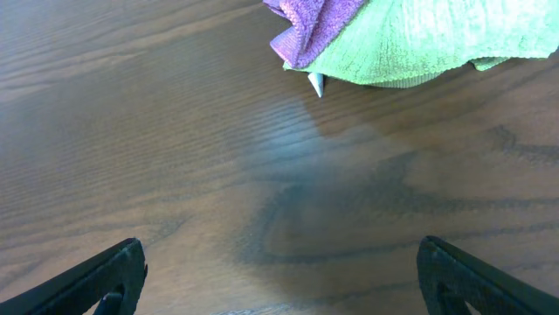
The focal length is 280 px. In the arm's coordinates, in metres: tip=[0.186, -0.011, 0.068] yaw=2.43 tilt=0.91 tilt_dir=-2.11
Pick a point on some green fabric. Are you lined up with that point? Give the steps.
Green fabric: at (408, 38)
Where the gripper would land if it went straight down: (306, 276)
Offset right in the picture: about 0.069 m
Offset up in the picture: about 0.120 m
Picture right, in the arm's axes = (cos(yaw), sin(yaw)) = (cos(2.43), sin(2.43)) = (-0.757, 0.653)
Picture up, in the arm's axes = (-sin(yaw), cos(yaw)) = (-0.653, -0.757)
Move = offset right * picture right + offset up * picture up = 0.069 * (-0.757, 0.653) + 0.120 * (-0.653, -0.757) = (-0.131, -0.046) m
New position = tip + move = (0.186, -0.011) + (-0.131, -0.046) = (0.055, -0.057) m
Length of the move = sqrt((-0.131)^2 + (-0.046)^2) = 0.139 m
Lined up (within 0.02 m)? 0.139 >= 0.02, so no
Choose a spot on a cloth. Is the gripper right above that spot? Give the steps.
Cloth: at (319, 17)
Where the gripper would land if it went straight down: (306, 276)
Offset right in the picture: about 0.021 m
Offset up in the picture: about 0.142 m
Picture right, in the arm's axes = (cos(yaw), sin(yaw)) = (cos(2.43), sin(2.43)) = (-0.757, 0.653)
Picture up, in the arm's axes = (-sin(yaw), cos(yaw)) = (-0.653, -0.757)
Move = offset right * picture right + offset up * picture up = 0.021 * (-0.757, 0.653) + 0.142 * (-0.653, -0.757) = (-0.109, -0.094) m
New position = tip + move = (0.186, -0.011) + (-0.109, -0.094) = (0.077, -0.105) m
Length of the move = sqrt((-0.109)^2 + (-0.094)^2) = 0.144 m
Lined up (within 0.02 m)? 0.144 >= 0.02, so no
